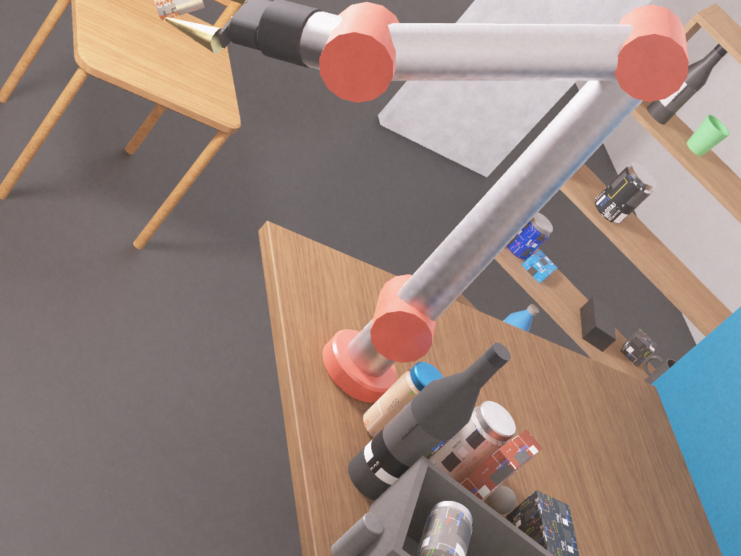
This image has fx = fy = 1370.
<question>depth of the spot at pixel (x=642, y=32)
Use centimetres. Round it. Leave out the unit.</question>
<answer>172</answer>
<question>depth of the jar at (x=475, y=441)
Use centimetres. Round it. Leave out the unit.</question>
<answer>198</answer>
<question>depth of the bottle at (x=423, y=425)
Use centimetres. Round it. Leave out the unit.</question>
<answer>186</answer>
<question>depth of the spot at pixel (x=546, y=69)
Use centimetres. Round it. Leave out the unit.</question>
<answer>172</answer>
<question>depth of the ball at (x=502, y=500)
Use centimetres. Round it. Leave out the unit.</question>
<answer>207</answer>
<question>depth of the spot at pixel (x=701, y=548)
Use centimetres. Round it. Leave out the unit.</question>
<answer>241</answer>
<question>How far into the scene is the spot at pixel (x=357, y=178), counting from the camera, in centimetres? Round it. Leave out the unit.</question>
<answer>449</answer>
